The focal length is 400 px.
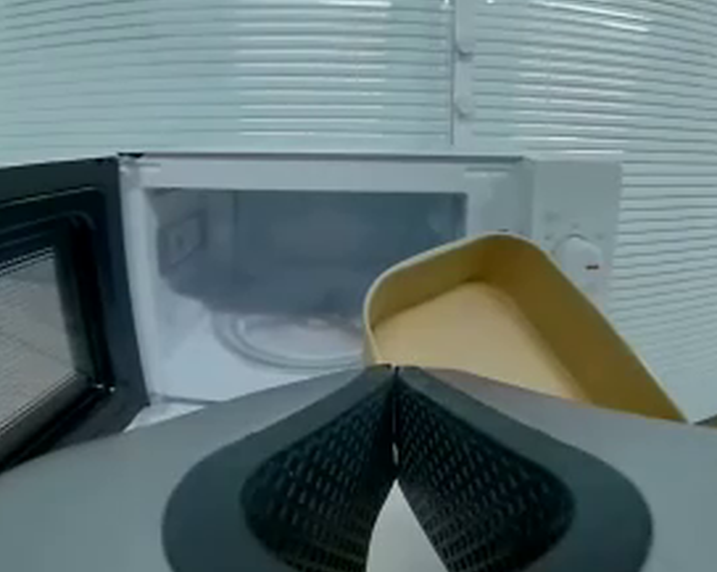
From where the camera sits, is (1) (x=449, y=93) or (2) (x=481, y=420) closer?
(2) (x=481, y=420)

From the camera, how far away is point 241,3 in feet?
1.710

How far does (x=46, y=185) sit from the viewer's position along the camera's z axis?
227 millimetres

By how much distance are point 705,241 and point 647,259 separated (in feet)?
0.508

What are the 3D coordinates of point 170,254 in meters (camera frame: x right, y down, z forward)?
(-0.214, -0.029, 0.438)

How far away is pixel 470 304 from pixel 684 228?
698 mm

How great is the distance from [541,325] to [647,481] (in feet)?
0.546

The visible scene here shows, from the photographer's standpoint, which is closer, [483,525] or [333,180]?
[483,525]

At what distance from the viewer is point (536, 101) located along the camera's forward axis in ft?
1.811

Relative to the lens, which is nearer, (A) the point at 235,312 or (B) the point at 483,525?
(B) the point at 483,525

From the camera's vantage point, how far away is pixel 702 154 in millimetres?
578

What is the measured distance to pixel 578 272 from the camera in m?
0.283

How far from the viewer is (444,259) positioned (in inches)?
8.15

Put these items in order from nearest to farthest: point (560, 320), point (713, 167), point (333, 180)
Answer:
point (560, 320) < point (333, 180) < point (713, 167)

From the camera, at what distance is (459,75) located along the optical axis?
0.538m

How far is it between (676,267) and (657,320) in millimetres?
112

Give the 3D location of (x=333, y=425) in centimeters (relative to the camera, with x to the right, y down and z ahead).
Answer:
(-0.6, 3.1, 9.2)

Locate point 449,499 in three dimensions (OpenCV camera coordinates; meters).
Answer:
(0.021, 0.053, 0.095)

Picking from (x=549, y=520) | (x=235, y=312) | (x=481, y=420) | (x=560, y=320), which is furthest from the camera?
(x=235, y=312)

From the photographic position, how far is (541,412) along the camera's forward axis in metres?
0.087

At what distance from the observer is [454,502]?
0.093 m

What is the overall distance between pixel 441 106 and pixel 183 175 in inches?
16.91

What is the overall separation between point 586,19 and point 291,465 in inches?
29.23
